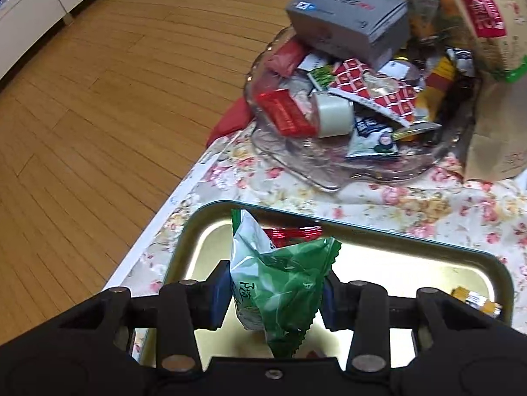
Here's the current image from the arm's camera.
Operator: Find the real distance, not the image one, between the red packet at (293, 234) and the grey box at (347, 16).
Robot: 217 mm
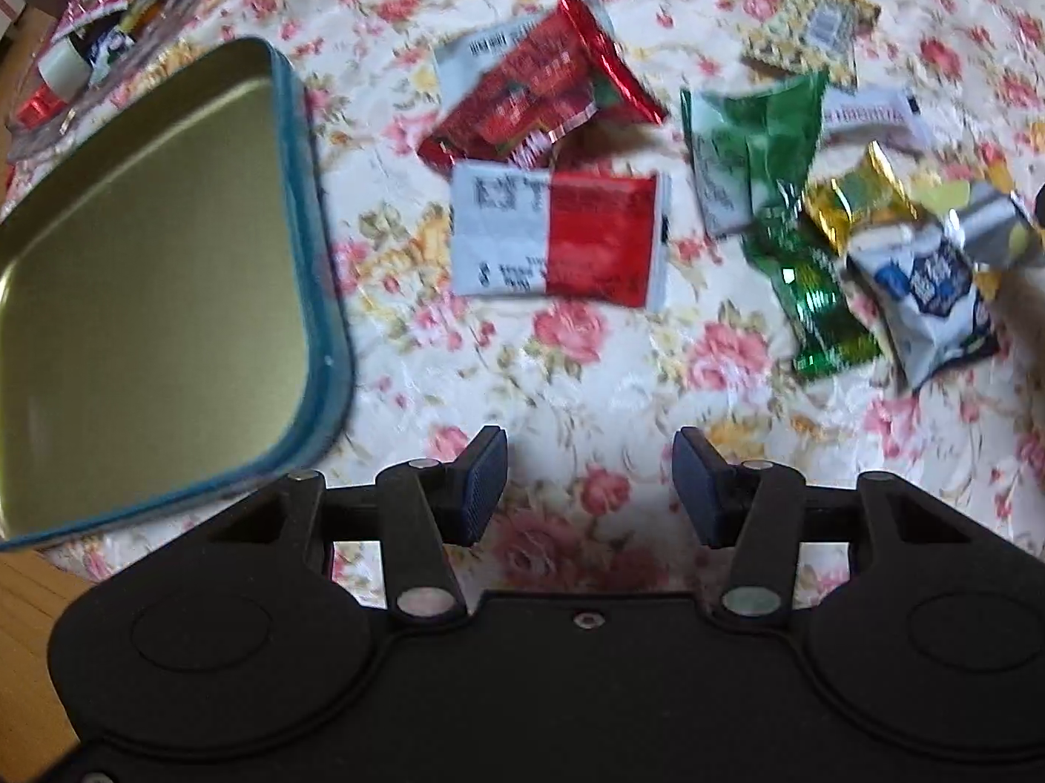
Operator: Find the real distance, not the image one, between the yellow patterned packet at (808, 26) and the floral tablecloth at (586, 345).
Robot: 161 mm
